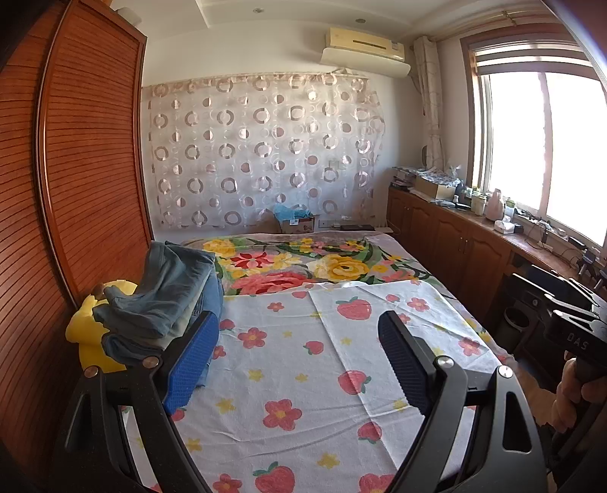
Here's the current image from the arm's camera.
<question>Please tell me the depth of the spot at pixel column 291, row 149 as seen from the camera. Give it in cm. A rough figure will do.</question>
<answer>Roughly 194 centimetres.</answer>
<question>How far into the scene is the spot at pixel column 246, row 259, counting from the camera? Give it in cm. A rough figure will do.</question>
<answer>That's 126 centimetres.</answer>
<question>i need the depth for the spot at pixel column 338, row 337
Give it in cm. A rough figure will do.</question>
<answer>42 centimetres, roughly.</answer>
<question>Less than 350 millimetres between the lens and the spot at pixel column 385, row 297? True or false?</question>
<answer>false</answer>
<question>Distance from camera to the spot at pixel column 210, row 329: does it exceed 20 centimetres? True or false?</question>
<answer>false</answer>
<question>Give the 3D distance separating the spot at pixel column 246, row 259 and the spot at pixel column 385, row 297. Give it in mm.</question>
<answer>Around 883 millimetres, point to point.</answer>
